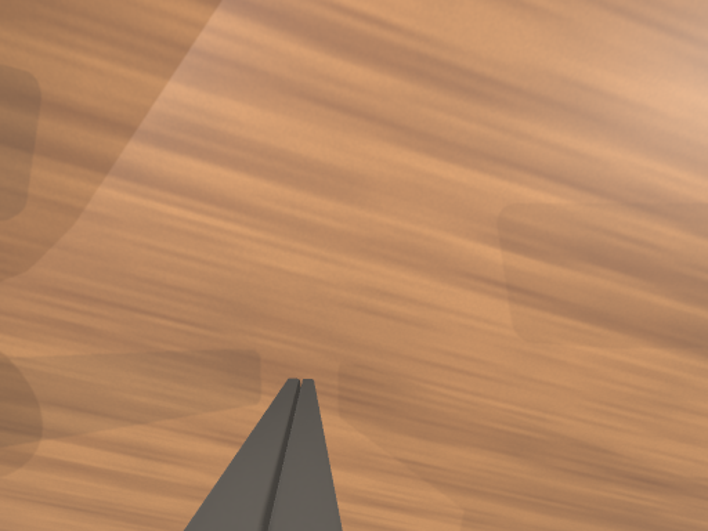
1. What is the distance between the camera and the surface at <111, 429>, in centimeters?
Estimated at 10.3 cm.
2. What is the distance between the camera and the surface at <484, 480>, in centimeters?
Estimated at 11.1 cm.
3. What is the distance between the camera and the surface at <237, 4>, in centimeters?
Estimated at 6.6 cm.
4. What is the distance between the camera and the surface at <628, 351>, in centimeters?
Estimated at 9.4 cm.
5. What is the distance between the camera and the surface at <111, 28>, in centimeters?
Estimated at 6.7 cm.
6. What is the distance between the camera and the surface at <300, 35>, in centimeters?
Estimated at 6.7 cm.
